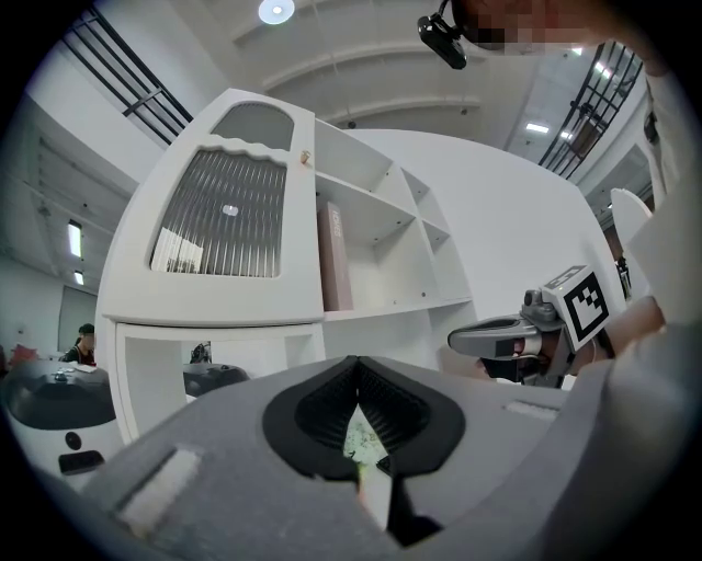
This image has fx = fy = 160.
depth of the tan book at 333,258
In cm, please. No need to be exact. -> 35 centimeters
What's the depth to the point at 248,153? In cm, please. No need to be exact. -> 24 centimeters
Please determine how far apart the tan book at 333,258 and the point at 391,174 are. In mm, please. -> 568 millimeters
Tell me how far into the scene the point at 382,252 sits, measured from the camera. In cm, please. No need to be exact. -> 69 centimeters
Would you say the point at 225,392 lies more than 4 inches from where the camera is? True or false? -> false
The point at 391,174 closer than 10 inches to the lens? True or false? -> false
